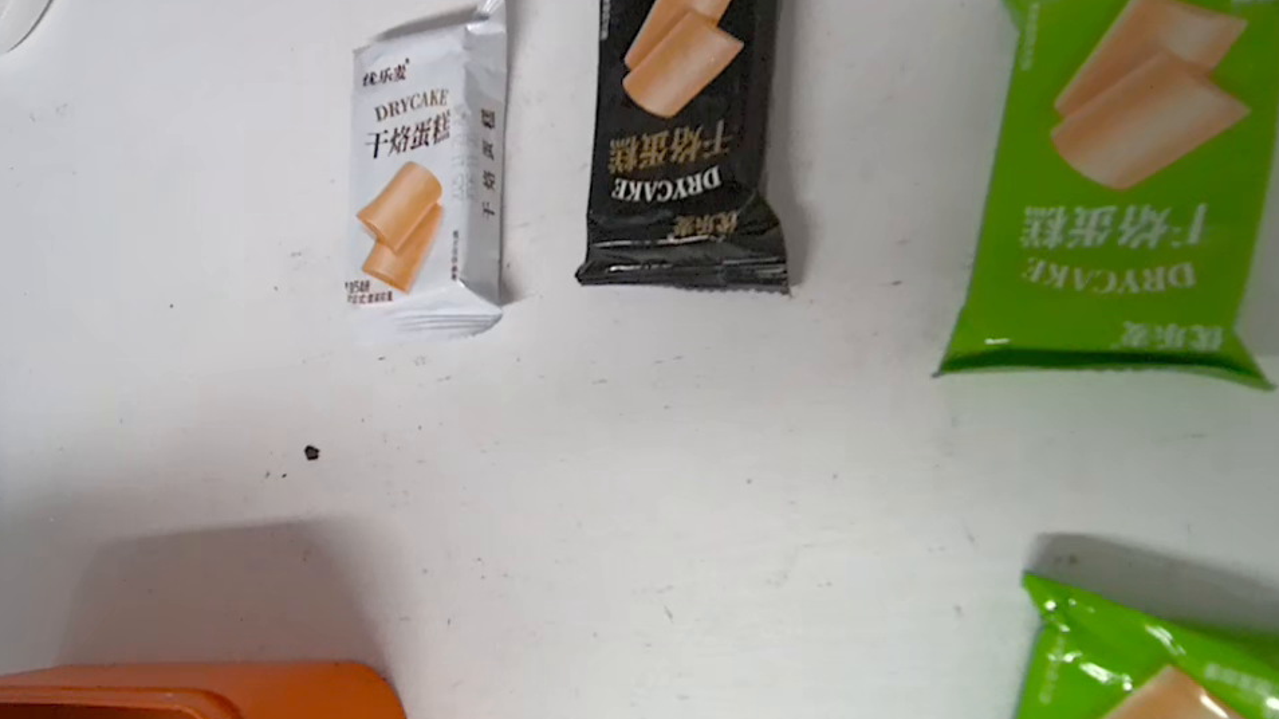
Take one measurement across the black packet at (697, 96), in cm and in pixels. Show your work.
Actual size ≈ 4.2 cm
Edge pixels: (599, 91), (770, 101)
Apparent size = √((770 − 599)² + (101 − 91)²) = 171 px
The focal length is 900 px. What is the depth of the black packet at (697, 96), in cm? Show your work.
Distance from the camera = focal length × actual size ÷ apparent size = 900 × 4.2 ÷ 171 = 22.1 cm
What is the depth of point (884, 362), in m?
0.196
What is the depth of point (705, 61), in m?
0.206
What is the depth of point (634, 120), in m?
0.214
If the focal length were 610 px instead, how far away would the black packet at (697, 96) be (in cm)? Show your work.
Distance from the camera = focal length × actual size ÷ apparent size = 610 × 4.2 ÷ 171 = 15.0 cm
